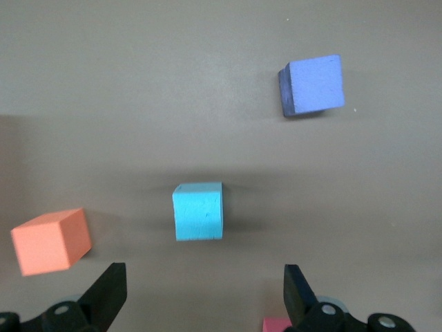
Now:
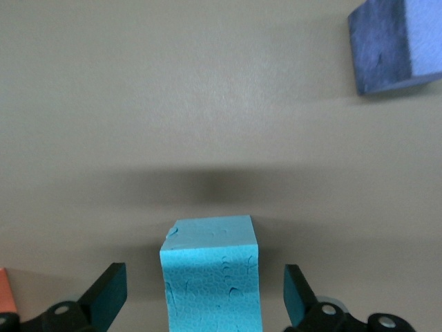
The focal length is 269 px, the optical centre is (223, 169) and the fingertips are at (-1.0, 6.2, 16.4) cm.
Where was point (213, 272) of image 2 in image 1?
[197, 205]
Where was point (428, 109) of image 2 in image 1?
[323, 125]
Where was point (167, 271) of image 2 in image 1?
[175, 203]
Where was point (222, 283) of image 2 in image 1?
[202, 211]
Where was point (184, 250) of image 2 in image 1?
[184, 193]
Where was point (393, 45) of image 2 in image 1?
[290, 96]
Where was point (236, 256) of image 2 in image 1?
[209, 198]
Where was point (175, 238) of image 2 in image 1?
[179, 189]
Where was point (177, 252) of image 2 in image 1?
[180, 194]
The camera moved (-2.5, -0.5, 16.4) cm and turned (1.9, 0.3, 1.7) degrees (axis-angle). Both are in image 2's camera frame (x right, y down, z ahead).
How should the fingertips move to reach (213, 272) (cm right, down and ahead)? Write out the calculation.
In image 1: (197, 205)
Lens distortion: small
Corrected for the turn = (197, 205) rotated by (-1.9, -0.3, -1.7) degrees = (197, 215)
Shift in y = 215 - 272 = -57 px
Pixels from centre = 215 - 169 = 46 px
Depth = (focal length * move down - pixels from centre * move ahead) / shift = (269 * (-0.5) - 46 * 16.4) / (-57) = (-134.5 - 754.4) / (-57) = -888.9 / (-57) = 15.6 cm
Right of the camera = (x - centre x) * depth / focal length = (213 - 223) * 15.6 / 269 = -0.6 cm
Down from the camera = (y - centre y) * depth / focal length = (272 - 169) * 15.6 / 269 = 6.0 cm
From the fingertips = (right, down, depth) - fingertips = (-0.6, 6.0, 15.6) - (-1.0, 6.2, 16.4) = (0.4, -0.2, -0.8) cm
Between the fingers? yes
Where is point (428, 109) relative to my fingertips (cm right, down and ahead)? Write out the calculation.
In image 1: (323, 125)
Lens distortion: small
Corrected for the turn = (323, 125) rotated by (-1.9, -0.3, -1.7) degrees = (320, 131)
Shift in x = 320 - 428 = -108 px
Pixels from centre = 320 - 223 = 97 px
Depth = (focal length * move right - pixels from centre * move ahead) / shift = (269 * (-2.5) - 97 * 16.4) / (-108) = (-672.5 - 1590.8) / (-108) = -2263.3 / (-108) = 21.0 cm
Right of the camera: about 16.3 cm
Down from the camera: about -4.7 cm
From the fingertips = (right, down, depth) - fingertips = (16.3, -4.7, 21.0) - (-1.0, 6.2, 16.4) = (17.3, -10.9, 4.6) cm
Between the fingers? no
